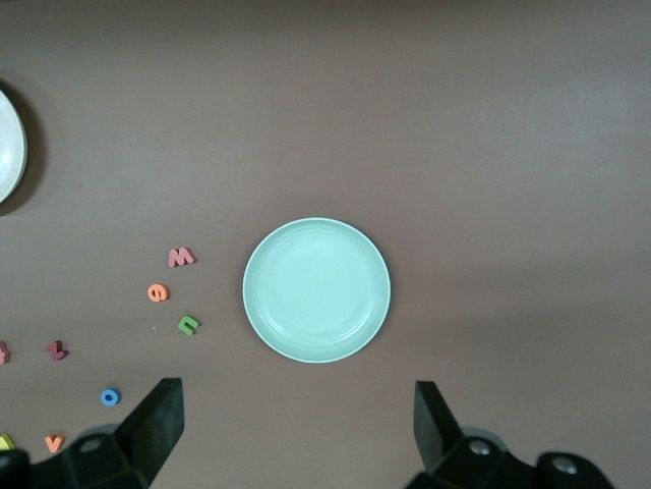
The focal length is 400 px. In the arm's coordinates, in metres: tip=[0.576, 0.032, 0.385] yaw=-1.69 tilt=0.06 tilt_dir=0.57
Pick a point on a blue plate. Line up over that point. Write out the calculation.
Blue plate: pixel (317, 285)
Going straight down, the gripper lands at: (327, 269)
Offset right in the image ≈ -0.014 m
Offset up in the image ≈ -0.023 m
Image right, in the arm's axes = (cos(yaw), sin(yaw)) = (cos(-1.69), sin(-1.69)) = (-0.119, -0.993)
Image up, in the arm's axes = (-sin(yaw), cos(yaw)) = (0.993, -0.119)
Move = offset right * image right + offset up * image up = -0.014 * (-0.119, -0.993) + (-0.023) * (0.993, -0.119) = (-0.021, 0.017) m
Target = tip + move = (0.576, 0.032) + (-0.021, 0.017) = (0.555, 0.049) m
Length of the move = sqrt((-0.021)^2 + 0.017^2) = 0.027 m
Lined up before the move (within 0.02 m)? 0.027 >= 0.02, so no
